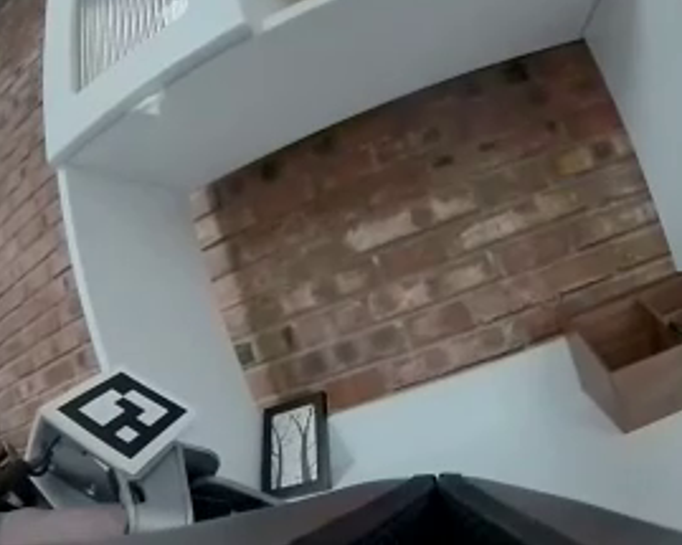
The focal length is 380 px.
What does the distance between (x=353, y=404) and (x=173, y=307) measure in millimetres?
332

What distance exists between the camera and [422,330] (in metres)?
0.616

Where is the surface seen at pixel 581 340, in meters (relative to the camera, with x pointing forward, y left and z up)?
(0.376, -0.273, -0.079)

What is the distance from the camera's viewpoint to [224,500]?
0.648ft

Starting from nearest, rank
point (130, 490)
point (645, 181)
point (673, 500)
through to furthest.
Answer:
point (130, 490), point (673, 500), point (645, 181)

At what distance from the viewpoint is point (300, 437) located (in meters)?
0.572

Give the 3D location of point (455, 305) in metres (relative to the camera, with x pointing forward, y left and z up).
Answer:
(0.598, -0.183, -0.054)

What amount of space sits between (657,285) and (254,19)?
565 mm

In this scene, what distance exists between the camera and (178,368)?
20.26 inches

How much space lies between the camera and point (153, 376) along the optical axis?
0.468 m

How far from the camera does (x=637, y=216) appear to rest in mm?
500

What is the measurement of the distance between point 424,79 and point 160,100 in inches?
13.86

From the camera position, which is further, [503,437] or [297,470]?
[297,470]

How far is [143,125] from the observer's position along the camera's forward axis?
43.9 centimetres

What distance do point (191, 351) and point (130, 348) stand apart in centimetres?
10.6

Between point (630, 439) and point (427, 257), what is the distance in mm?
403

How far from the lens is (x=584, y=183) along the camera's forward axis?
52.9 cm

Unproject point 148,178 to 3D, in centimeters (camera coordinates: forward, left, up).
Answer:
(56.6, 29.1, 13.9)

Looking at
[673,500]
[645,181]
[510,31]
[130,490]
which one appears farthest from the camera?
[645,181]

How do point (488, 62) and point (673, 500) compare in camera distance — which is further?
point (488, 62)

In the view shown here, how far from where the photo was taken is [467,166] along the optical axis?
0.591 metres

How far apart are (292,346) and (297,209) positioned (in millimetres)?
242

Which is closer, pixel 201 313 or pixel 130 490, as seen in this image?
pixel 130 490
